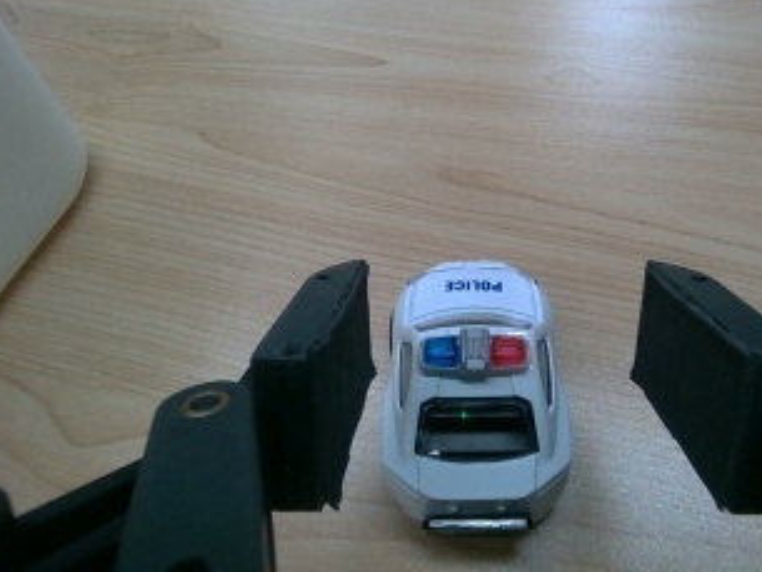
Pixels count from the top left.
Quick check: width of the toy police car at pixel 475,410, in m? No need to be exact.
approx. 0.04 meters

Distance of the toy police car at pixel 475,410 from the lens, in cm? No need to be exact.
approx. 11 centimeters

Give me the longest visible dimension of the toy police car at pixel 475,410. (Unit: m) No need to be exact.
approx. 0.06 meters

